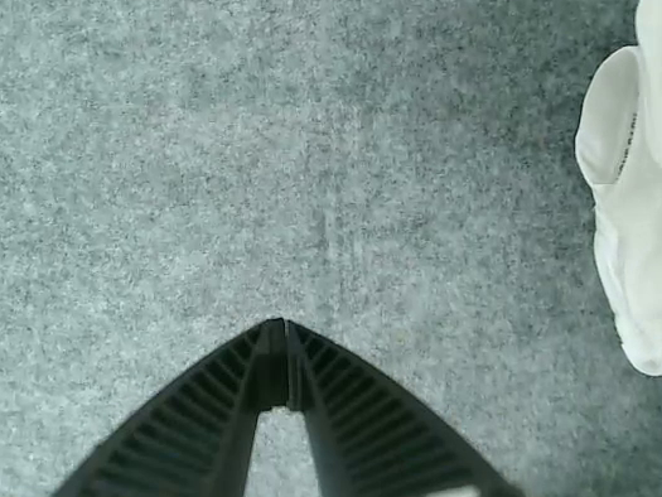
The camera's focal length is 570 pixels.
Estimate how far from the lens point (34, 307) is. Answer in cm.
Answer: Approx. 27.2 centimetres.
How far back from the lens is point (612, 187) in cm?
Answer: Approx. 22.5 centimetres.
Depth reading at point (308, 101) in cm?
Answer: Approx. 24.2 centimetres.
